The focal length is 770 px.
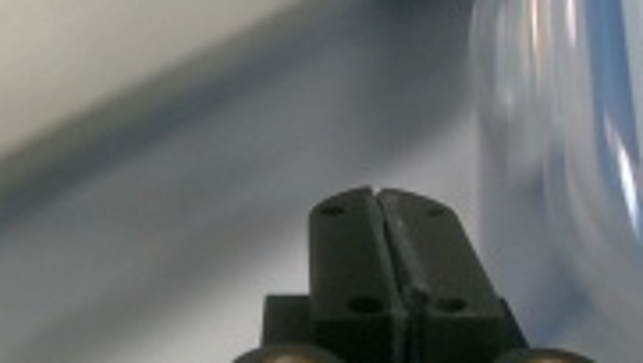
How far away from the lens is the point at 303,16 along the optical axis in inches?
6.81

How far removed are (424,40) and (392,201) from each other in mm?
72

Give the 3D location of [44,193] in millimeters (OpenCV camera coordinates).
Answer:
(-55, 3, 152)

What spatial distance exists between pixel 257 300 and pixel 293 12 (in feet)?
0.212

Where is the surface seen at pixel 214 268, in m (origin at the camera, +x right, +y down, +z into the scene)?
(-0.020, 0.017, 0.147)

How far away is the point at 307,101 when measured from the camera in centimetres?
17.3

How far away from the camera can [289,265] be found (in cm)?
14.9

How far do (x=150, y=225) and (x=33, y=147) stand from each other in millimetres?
26

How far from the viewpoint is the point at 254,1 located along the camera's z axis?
168 millimetres

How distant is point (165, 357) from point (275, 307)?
0.047m

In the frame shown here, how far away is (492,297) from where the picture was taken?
89 millimetres

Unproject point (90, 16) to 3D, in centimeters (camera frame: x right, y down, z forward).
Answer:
(-4.7, -3.3, 16.1)

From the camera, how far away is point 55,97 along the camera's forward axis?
148mm

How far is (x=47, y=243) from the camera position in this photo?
0.146 metres

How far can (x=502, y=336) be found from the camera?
8.5cm

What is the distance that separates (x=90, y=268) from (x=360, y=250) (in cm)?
6.5

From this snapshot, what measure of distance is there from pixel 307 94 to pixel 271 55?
1.2 centimetres

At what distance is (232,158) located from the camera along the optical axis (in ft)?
0.531
